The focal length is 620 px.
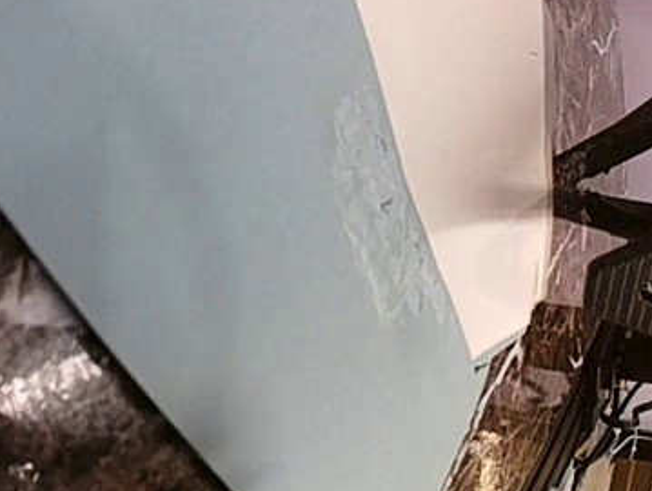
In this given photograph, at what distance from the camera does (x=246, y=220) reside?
0.10 meters

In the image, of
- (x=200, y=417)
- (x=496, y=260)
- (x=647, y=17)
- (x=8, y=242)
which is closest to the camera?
(x=8, y=242)

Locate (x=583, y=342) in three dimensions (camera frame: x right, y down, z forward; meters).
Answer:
(0.186, 0.069, 0.421)

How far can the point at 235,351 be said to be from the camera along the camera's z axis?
0.348 feet

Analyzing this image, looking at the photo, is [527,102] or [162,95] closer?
[162,95]

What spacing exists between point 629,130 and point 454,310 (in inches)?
3.16

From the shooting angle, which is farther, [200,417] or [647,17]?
[647,17]

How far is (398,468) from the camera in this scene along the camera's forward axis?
16.6 centimetres

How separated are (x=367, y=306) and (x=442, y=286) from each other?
0.04 metres

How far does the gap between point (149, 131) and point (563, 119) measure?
0.29 meters

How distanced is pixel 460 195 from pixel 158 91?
0.353ft

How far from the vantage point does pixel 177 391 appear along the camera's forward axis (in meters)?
0.10

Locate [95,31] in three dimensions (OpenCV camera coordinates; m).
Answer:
(-0.031, -0.029, 0.077)

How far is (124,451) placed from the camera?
8.9 centimetres

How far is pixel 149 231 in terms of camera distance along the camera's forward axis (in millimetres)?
89

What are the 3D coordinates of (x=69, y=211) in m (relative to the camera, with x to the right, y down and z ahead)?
(-0.034, -0.004, 0.077)

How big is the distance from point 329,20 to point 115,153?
2.36 inches

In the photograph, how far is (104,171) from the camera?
3.19 inches

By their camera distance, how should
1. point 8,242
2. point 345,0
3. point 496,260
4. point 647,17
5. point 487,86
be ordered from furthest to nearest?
point 647,17, point 496,260, point 487,86, point 345,0, point 8,242

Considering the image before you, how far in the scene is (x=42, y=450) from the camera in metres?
0.08

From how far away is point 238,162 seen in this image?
4.03 inches

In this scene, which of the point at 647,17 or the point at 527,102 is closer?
the point at 527,102

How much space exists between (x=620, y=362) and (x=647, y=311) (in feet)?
1.35
